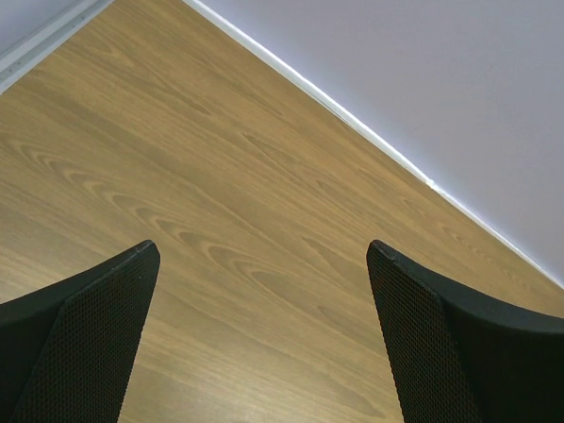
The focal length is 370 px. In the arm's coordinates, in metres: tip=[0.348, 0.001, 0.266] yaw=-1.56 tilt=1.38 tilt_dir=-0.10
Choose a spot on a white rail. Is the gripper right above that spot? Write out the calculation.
White rail: at (38, 38)
Where the gripper would land: (137, 329)
Offset right in the image ≈ -0.161 m
Offset up in the image ≈ 0.308 m
Image right, in the arm's axes = (cos(yaw), sin(yaw)) = (cos(-1.56), sin(-1.56)) = (0.011, -1.000)
Image up, in the arm's axes = (-sin(yaw), cos(yaw)) = (1.000, 0.011)
Move = offset right · image right + offset up · image up = -0.161 · (0.011, -1.000) + 0.308 · (1.000, 0.011) = (0.306, 0.164) m
Goal = tip + move = (0.348, 0.001) + (0.306, 0.164) = (0.654, 0.165) m
Length of the move = √(0.306² + 0.164²) = 0.347 m
Lined up (within 0.02 m)? 0.347 ≥ 0.02, so no
